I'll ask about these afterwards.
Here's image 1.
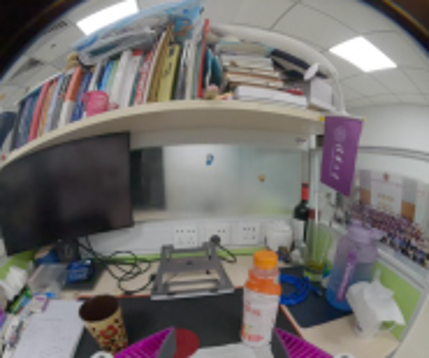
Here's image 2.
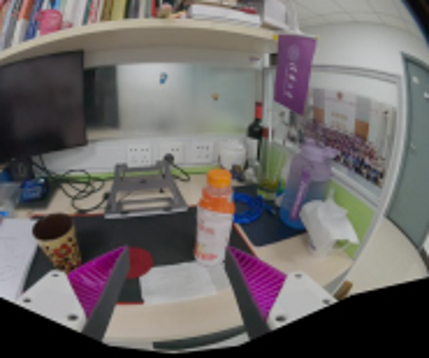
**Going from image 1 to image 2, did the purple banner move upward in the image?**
yes

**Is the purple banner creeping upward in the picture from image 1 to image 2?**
yes

